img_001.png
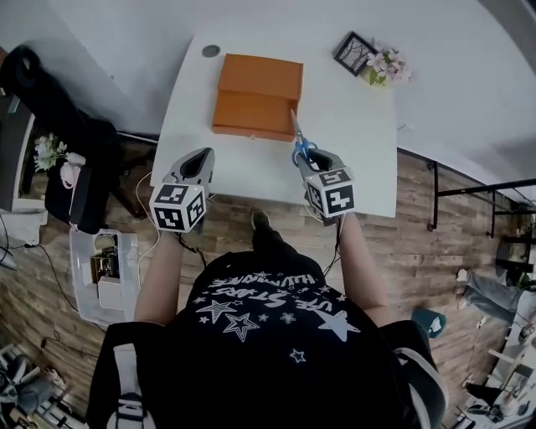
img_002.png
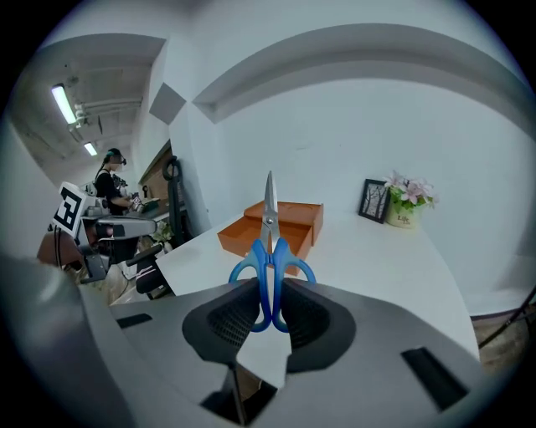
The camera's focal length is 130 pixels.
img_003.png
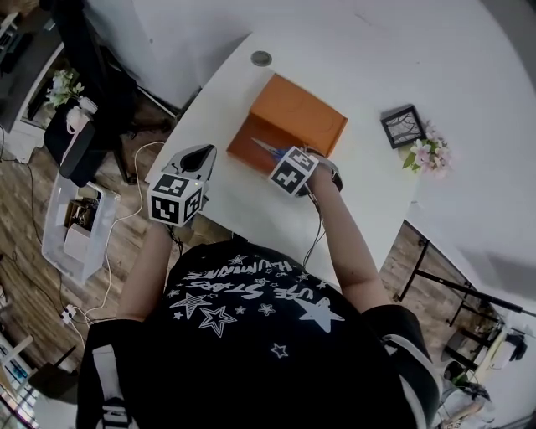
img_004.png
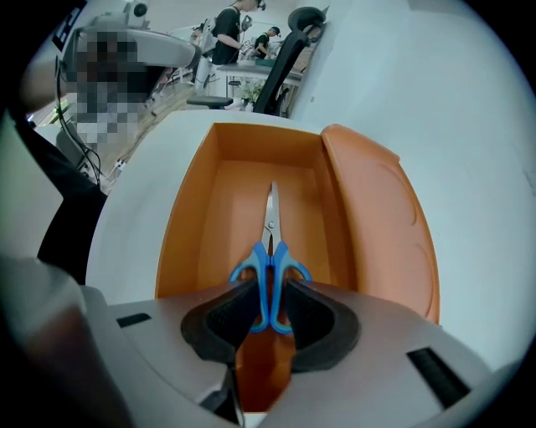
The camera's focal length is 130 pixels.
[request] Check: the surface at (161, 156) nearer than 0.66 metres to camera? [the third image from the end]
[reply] nope
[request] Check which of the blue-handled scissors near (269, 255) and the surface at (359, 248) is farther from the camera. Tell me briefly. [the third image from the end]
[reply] The surface at (359, 248) is further away.
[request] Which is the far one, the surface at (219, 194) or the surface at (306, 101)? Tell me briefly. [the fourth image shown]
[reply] The surface at (306, 101) is more distant.
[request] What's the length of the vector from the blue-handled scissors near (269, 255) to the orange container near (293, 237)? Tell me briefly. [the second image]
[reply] Close to 0.32 metres.
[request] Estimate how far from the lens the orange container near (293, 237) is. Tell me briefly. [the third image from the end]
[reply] Roughly 0.42 metres.
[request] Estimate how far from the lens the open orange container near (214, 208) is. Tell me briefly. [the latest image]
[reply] Around 0.16 metres.
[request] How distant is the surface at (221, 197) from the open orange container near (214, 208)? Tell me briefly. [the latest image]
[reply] That's roughly 0.02 metres.
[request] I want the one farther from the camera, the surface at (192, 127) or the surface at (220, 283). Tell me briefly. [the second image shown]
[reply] The surface at (192, 127) lies farther out.
